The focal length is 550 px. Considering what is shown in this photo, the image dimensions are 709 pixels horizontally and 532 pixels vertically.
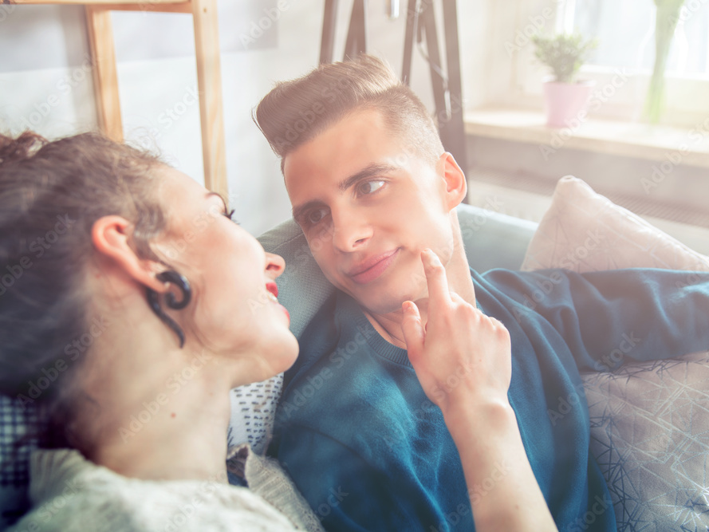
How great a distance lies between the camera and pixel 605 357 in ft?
2.36

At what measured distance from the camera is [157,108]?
859mm

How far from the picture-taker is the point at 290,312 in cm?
55

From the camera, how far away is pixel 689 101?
1.46 meters

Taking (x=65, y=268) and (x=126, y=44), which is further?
(x=126, y=44)

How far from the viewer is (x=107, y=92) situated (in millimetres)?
775

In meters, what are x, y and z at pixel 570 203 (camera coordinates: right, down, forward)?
(0.35, -0.10, 0.88)

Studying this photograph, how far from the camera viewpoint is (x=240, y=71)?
2.70 feet

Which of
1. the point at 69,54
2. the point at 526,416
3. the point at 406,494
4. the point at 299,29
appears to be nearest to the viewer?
the point at 406,494

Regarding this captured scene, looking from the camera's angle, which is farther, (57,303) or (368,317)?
(368,317)

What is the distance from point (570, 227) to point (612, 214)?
0.07 m

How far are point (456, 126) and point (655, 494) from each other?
30.6 inches

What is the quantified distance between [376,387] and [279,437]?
10 cm

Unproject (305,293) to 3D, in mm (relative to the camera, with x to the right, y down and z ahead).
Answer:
(-52, 29, 578)

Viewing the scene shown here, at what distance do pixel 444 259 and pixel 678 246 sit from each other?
1.59 ft

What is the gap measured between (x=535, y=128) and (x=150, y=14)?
1002 millimetres

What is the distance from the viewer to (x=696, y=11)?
1.42 metres

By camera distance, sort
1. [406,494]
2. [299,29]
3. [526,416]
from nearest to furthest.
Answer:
[406,494], [526,416], [299,29]

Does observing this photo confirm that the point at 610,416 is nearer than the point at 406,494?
No

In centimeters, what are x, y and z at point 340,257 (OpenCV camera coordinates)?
(-1, -1, 54)

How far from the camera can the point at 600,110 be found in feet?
5.12

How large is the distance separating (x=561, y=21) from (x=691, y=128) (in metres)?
0.50

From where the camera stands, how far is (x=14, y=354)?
1.14 feet
